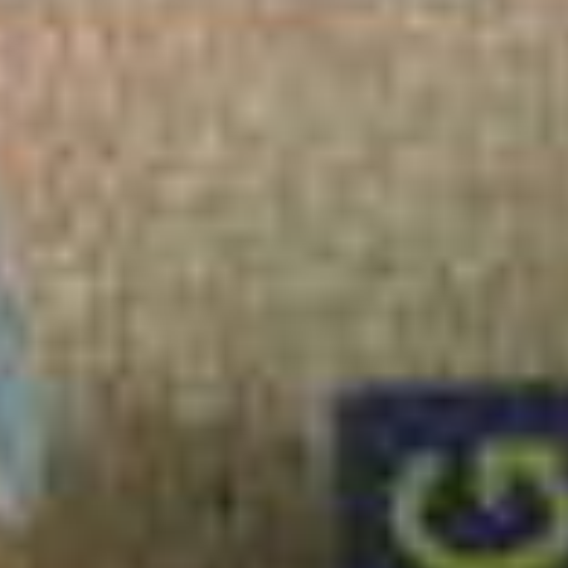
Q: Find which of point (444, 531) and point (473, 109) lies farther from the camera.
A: Point (473, 109)
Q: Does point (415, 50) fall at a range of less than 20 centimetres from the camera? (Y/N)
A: N
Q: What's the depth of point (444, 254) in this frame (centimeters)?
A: ~23.1 centimetres
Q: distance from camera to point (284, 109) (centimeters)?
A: ~25.0 centimetres
